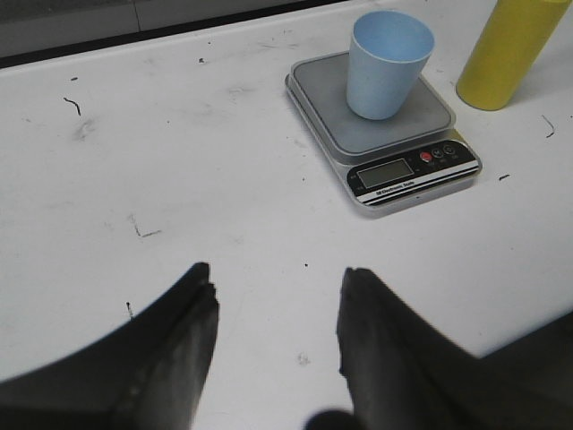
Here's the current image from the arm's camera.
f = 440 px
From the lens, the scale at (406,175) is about 17.0 inches away.
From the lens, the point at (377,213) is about 16.8 inches away.
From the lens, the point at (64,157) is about 17.5 inches away.
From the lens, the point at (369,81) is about 15.9 inches away.
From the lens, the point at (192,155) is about 18.0 inches away.
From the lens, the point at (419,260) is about 15.9 inches away.
